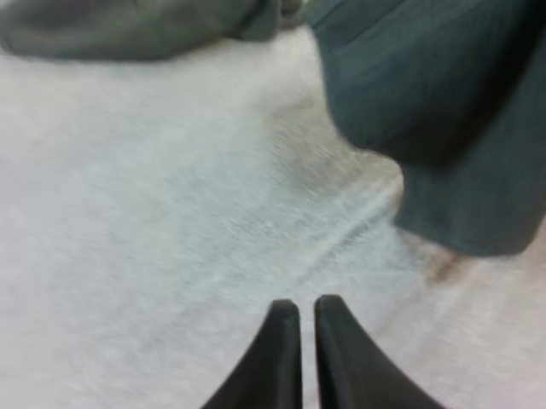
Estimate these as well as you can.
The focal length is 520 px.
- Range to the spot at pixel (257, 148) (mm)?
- The spot at pixel (257, 148) sits about 479 mm away.
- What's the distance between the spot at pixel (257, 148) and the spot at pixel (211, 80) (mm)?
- I get 93 mm.
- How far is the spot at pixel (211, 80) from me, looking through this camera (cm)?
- Its depth is about 51.4 cm.
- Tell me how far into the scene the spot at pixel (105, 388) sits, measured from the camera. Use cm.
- It's about 36.5 cm away.
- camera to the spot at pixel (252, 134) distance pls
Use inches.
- Its depth is about 19.2 in.
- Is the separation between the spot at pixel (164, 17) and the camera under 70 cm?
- yes
